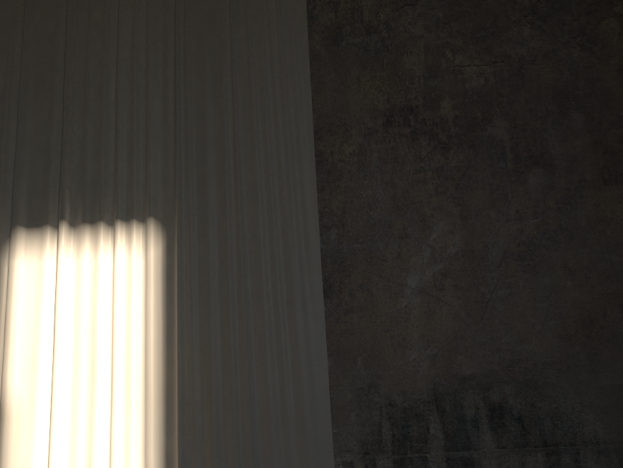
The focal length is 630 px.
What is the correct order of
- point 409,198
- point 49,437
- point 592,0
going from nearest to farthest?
point 49,437 < point 409,198 < point 592,0

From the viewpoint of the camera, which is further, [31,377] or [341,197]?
[341,197]

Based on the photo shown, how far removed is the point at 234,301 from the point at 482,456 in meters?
3.11

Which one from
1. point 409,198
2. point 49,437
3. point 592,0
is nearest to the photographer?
point 49,437

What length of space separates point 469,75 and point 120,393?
554 cm

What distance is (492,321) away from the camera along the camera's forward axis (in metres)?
6.87

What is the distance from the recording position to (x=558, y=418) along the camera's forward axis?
645cm

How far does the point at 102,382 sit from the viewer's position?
261 inches

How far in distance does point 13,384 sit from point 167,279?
203 centimetres

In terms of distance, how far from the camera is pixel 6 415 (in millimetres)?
6476

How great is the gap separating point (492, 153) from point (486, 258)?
130 cm

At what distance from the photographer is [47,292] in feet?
23.1

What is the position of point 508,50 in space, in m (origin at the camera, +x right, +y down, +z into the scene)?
(2.37, -2.17, 8.15)

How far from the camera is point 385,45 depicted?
8.25 m

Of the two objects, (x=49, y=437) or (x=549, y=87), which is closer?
(x=49, y=437)

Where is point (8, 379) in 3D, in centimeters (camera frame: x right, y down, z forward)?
(-332, 157, 663)

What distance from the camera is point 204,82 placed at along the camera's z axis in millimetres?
7956

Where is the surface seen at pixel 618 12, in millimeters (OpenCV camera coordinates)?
(3698, -2621, 8269)

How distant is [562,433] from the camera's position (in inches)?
251

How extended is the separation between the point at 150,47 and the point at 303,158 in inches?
96.3

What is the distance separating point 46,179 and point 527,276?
566 cm

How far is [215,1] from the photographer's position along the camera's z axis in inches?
332

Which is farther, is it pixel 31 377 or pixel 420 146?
pixel 420 146
